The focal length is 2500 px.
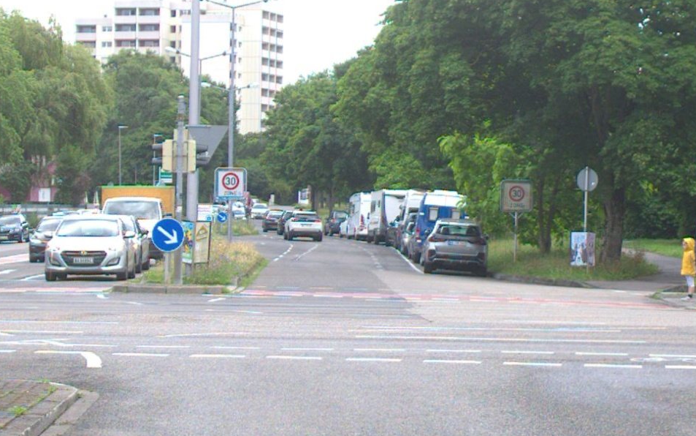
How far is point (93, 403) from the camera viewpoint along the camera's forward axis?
18149 mm

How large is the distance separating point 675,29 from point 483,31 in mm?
7397

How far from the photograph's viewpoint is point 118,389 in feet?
63.1

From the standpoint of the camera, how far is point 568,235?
7965cm

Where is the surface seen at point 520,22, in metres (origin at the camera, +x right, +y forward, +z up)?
(4.55, 66.20, 5.11)

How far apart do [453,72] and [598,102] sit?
5.24 metres

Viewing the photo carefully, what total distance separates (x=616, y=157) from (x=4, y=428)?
179ft

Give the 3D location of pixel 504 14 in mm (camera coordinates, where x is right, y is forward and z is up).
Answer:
(4141, 66615, 5348)

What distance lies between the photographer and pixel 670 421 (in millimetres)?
17499

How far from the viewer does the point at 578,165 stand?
68440mm

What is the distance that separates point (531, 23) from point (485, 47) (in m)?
2.45

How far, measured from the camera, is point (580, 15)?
64507mm

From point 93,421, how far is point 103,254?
3715cm

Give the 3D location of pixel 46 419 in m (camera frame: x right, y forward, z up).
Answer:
(-1.97, 16.34, -1.31)

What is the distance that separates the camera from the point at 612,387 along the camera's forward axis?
65.3 ft

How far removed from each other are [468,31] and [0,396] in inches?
1955

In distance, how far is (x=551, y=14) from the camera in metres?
65.1

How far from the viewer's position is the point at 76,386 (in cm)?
1914
